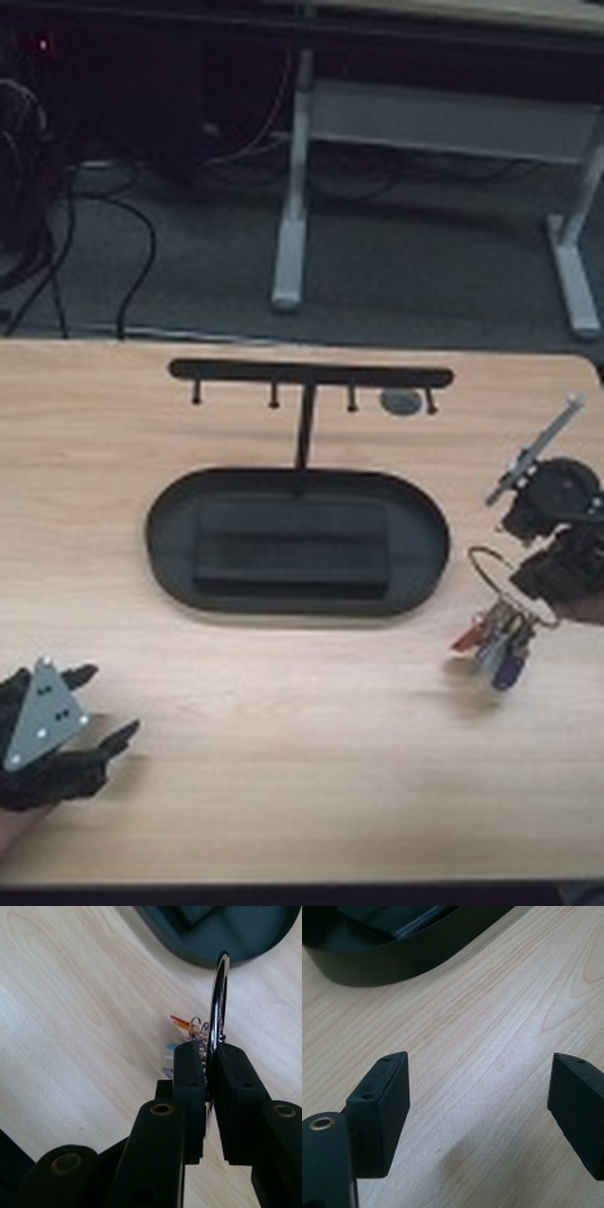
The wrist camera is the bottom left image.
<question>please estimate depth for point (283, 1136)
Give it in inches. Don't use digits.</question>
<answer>two inches</answer>
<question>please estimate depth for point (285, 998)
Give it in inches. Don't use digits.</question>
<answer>eleven inches</answer>
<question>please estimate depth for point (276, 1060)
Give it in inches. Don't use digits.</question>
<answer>eleven inches</answer>
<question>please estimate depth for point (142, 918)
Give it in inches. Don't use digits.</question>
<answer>eleven inches</answer>
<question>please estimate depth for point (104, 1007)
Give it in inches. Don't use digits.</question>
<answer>eleven inches</answer>
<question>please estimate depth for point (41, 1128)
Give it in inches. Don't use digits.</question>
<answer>eleven inches</answer>
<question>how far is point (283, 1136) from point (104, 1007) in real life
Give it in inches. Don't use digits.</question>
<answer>nine inches</answer>
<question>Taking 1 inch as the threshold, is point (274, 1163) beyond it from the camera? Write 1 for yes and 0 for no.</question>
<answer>1</answer>
